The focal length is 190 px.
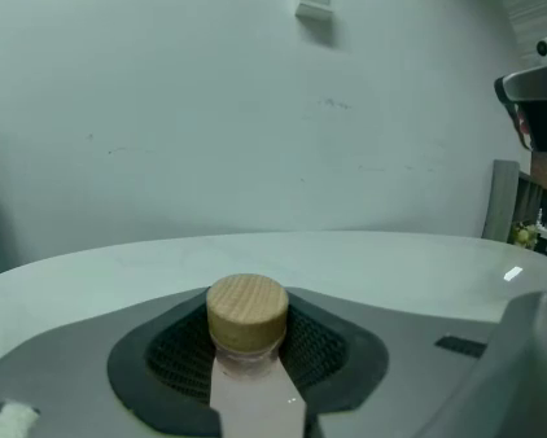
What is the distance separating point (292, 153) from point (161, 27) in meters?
0.431

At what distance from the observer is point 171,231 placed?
1.346ft

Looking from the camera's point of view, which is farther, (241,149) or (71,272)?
(241,149)

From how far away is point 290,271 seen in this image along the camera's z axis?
1.120ft

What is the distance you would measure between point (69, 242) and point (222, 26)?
66.7 cm

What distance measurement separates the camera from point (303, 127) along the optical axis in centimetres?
42.0

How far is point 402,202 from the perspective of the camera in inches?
21.81

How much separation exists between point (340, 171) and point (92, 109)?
61.4 centimetres

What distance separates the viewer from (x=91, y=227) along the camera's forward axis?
1.173 ft

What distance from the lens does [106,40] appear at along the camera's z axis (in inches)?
9.44

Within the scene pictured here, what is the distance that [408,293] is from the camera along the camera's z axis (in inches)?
12.46

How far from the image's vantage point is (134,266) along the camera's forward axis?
0.875 feet

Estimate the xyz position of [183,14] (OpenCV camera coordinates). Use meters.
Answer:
(-0.189, -0.465, 0.273)

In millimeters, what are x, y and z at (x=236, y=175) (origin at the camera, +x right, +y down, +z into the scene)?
(-80, -95, 413)

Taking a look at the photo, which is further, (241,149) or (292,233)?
(292,233)

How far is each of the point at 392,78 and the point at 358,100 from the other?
0.155m

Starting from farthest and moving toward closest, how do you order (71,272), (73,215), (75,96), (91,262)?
(73,215), (75,96), (91,262), (71,272)
